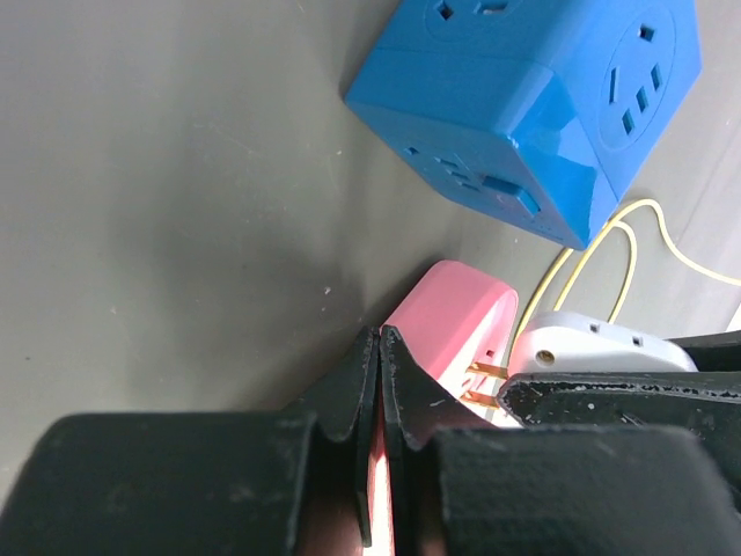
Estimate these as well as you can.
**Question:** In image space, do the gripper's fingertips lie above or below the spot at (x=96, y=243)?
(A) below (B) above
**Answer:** A

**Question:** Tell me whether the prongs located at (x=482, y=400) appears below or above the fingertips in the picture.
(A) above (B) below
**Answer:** B

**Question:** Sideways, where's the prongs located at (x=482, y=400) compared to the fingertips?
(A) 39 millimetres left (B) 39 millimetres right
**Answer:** B

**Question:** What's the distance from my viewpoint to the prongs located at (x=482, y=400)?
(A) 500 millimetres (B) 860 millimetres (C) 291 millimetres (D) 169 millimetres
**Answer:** D

